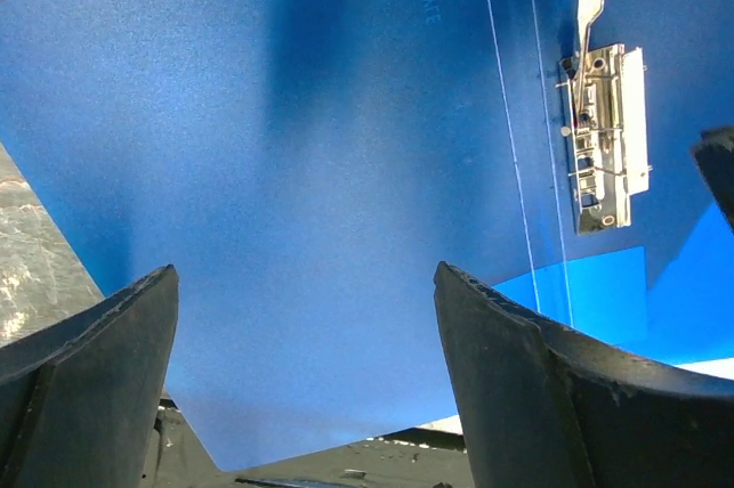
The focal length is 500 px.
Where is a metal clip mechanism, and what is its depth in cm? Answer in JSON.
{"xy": [605, 129], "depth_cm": 24.0}
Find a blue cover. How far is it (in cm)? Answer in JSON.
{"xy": [269, 114], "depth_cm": 24.2}
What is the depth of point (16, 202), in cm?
26.4
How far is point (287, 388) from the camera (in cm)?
33.1
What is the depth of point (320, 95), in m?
0.24
